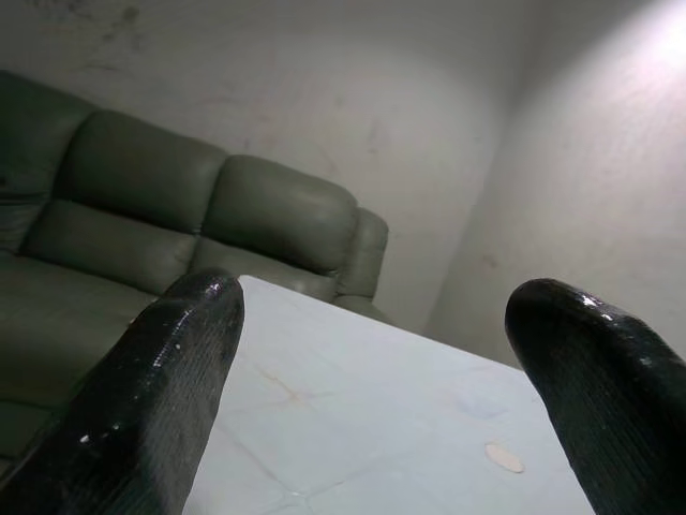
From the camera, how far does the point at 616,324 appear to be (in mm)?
74

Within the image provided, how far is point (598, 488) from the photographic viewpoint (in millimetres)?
72

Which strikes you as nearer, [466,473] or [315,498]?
[315,498]

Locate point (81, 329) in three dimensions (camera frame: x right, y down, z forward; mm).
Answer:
(-542, 147, 878)

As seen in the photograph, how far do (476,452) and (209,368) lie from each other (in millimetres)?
488

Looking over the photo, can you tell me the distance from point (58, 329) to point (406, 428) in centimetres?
75.1

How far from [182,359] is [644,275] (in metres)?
1.07

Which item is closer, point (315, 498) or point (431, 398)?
point (315, 498)

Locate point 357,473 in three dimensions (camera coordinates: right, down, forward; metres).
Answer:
(0.011, 0.191, 0.380)

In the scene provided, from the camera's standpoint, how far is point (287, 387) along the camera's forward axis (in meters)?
0.48

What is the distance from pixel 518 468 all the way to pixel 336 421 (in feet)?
0.73

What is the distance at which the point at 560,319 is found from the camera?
0.08 m

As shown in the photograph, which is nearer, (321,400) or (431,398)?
(321,400)

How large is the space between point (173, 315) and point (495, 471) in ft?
1.61

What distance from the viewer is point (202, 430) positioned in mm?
79

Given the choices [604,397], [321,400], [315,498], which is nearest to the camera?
[604,397]

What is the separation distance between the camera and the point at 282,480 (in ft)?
1.12

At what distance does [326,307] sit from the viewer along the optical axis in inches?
33.66

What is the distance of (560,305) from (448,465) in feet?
1.38

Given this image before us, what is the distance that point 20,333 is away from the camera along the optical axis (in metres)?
0.83

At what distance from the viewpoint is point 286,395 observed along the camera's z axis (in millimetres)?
464

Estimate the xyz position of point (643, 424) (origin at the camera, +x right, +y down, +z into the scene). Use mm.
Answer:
(43, 24, 61)

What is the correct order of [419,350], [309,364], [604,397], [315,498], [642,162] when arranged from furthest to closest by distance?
[642,162] > [419,350] > [309,364] > [315,498] > [604,397]
